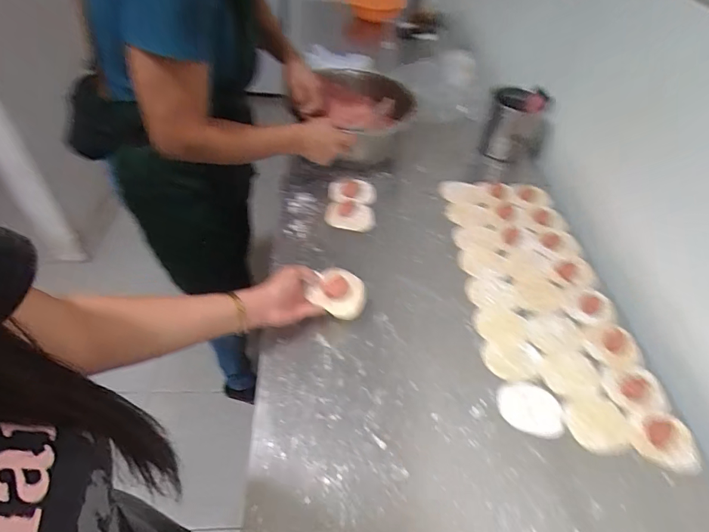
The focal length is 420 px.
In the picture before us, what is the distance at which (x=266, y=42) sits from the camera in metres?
0.872

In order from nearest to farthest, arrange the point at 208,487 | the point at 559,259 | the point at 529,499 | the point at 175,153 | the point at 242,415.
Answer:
the point at 529,499
the point at 175,153
the point at 559,259
the point at 208,487
the point at 242,415

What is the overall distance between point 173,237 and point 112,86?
1.096 feet

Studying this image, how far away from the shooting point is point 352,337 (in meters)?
0.638

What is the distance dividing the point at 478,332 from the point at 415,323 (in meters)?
0.101

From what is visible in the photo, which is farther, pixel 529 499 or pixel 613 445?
pixel 613 445

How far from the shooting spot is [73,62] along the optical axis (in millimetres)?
731

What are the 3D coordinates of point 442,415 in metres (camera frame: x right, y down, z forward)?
(0.120, 0.203, 0.565)

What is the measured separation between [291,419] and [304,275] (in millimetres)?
200

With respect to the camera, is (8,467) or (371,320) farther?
(371,320)

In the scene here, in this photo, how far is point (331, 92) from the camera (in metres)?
0.961

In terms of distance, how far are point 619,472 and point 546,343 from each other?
0.193 meters

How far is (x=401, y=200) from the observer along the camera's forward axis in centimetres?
85.2

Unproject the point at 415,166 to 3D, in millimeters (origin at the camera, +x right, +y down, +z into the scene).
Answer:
(140, -230, 963)

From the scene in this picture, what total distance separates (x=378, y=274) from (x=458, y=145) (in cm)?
46.1

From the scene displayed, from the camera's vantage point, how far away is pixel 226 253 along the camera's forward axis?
0.953 metres

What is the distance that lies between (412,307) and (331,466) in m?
0.282

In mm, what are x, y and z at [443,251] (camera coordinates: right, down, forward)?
(166, -26, 776)

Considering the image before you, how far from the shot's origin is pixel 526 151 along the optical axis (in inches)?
39.41

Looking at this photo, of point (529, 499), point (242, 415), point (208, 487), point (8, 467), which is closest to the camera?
point (8, 467)

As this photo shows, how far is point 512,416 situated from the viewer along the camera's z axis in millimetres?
564

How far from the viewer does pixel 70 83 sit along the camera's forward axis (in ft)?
2.505

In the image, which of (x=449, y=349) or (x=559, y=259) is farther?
(x=559, y=259)
